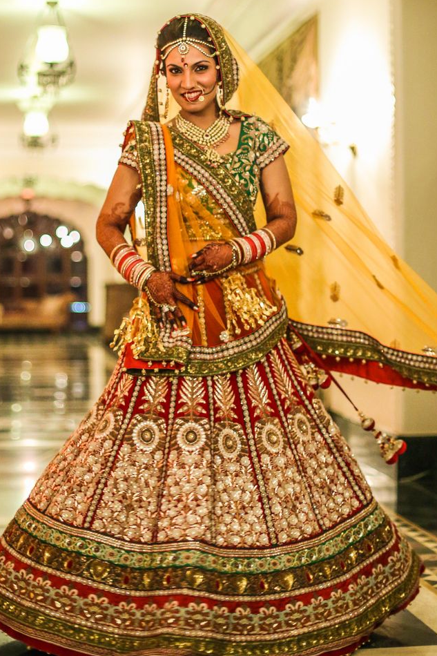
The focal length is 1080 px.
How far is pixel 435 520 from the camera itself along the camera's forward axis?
555cm

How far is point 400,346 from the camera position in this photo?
3.68 m

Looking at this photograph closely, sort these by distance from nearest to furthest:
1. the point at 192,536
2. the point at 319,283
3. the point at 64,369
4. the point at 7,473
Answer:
the point at 192,536, the point at 319,283, the point at 7,473, the point at 64,369

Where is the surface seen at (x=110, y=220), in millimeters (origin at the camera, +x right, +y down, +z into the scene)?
(-349, -346, 3452)

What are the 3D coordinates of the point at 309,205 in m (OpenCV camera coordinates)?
(0.32, -0.43, 3.77)

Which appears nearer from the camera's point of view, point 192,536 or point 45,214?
point 192,536

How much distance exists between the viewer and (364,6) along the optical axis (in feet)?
24.4

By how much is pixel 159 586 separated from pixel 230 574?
21cm

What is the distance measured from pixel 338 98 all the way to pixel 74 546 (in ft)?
18.2

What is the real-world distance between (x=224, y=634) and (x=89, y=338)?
2090 centimetres

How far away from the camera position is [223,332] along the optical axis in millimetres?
3376

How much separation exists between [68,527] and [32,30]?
28.5ft

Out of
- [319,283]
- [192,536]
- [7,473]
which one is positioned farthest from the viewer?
[7,473]

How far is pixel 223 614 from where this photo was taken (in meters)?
3.10

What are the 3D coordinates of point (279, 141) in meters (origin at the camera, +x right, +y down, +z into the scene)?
(0.20, -0.62, 3.56)

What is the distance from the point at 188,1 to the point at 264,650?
7.88m

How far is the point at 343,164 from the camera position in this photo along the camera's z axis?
26.4 feet

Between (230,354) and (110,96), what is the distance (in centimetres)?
1227

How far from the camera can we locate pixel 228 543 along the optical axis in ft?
10.4

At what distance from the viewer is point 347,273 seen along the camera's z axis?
146 inches

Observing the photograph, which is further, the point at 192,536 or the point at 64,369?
the point at 64,369

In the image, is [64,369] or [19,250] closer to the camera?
[64,369]

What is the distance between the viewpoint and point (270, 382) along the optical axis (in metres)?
3.40
